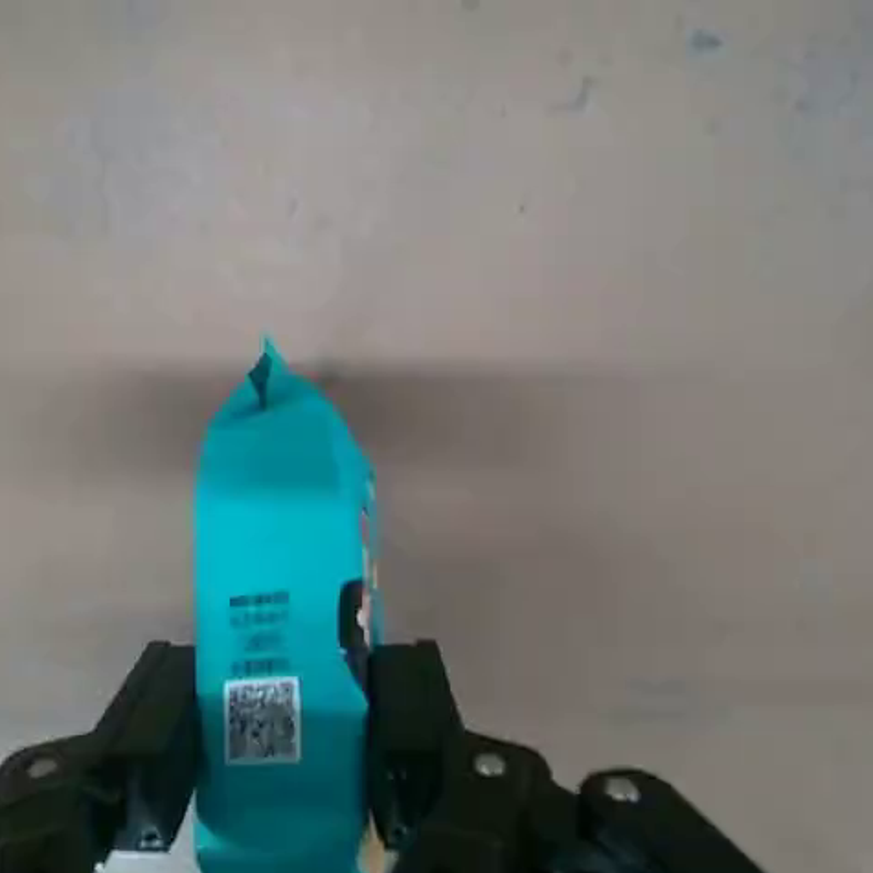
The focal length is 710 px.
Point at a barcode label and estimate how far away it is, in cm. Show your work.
Location: (261, 706)
Edges: (261, 679), (264, 762)
Size in the image = sqrt((264 - 261)^2 + (762 - 679)^2) = 83 px
Actual size ≈ 1.3 cm
Depth = focal length * actual size / size in the image = 710 * 1.3 / 83 = 11.1 cm
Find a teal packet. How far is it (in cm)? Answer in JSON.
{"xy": [285, 515], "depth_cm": 12.3}
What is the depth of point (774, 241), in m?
0.195
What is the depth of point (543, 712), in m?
0.222
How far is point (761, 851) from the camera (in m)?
0.235
